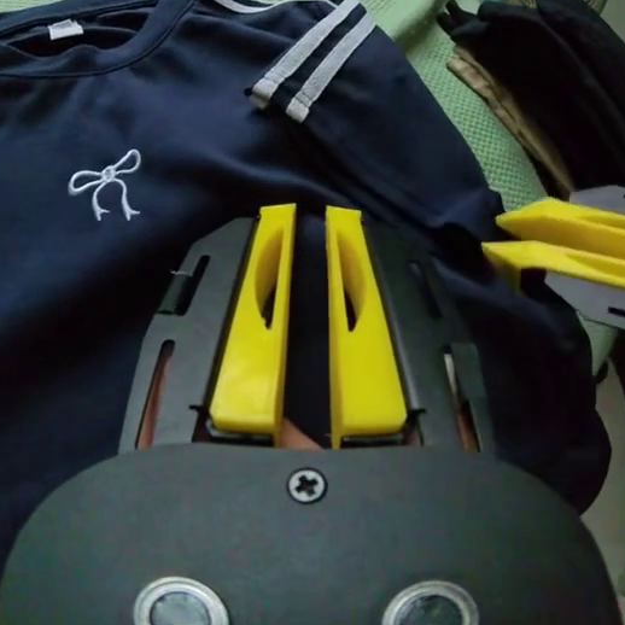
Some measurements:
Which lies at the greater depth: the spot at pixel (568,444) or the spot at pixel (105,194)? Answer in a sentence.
The spot at pixel (568,444) is the farther one.
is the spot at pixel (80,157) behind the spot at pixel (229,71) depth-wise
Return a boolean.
False
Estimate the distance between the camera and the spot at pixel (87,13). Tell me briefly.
14.5 centimeters from the camera.
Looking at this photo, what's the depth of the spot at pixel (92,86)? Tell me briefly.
About 14.4 centimeters from the camera.
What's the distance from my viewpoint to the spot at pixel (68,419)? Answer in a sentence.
I'd estimate 12.6 centimeters.
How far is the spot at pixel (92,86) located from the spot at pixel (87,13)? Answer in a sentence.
The distance is about 8.3 centimeters.
